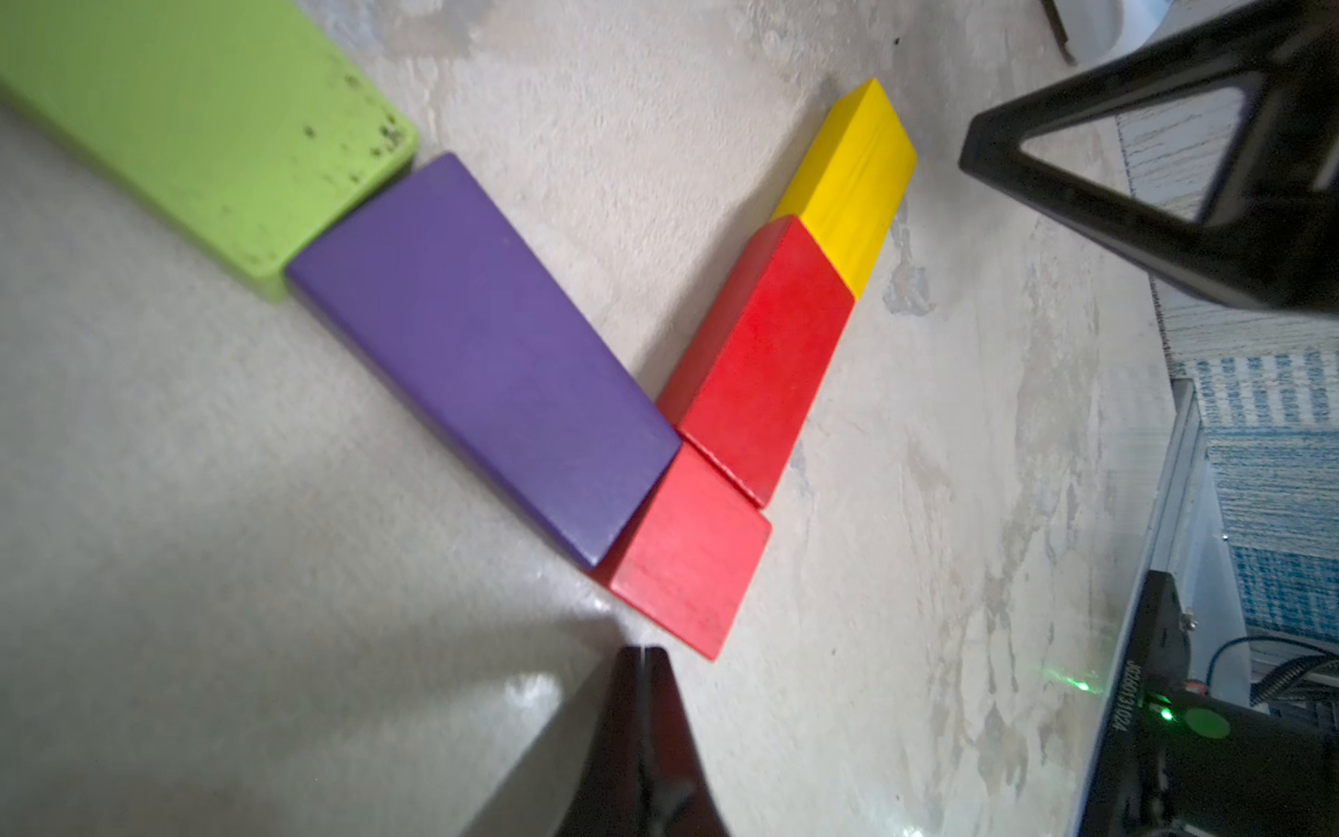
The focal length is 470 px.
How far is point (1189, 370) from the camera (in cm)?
41.6
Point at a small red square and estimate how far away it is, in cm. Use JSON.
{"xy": [690, 551], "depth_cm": 8.9}
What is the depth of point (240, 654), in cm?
6.5
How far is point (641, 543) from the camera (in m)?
0.084
